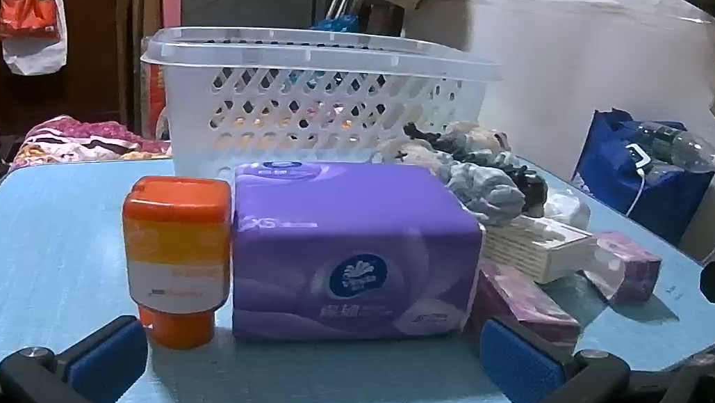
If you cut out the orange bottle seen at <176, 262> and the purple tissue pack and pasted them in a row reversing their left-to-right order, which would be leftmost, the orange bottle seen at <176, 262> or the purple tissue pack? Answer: the purple tissue pack
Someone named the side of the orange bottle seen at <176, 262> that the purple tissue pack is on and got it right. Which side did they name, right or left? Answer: right
